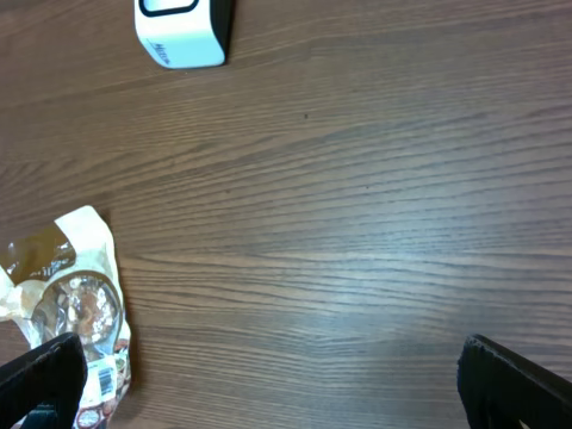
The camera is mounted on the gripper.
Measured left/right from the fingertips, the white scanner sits 9.1 cm to the left.
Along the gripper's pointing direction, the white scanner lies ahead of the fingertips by 35.8 cm.
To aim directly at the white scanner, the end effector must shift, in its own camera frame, up.
